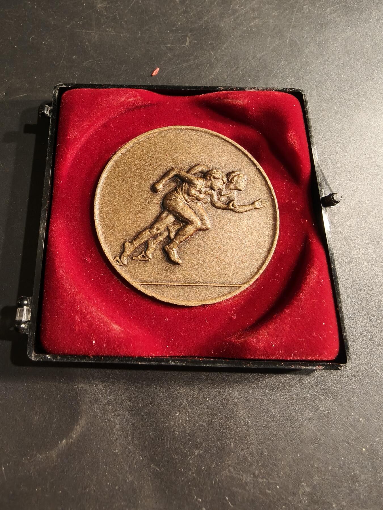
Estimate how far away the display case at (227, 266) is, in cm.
11.3
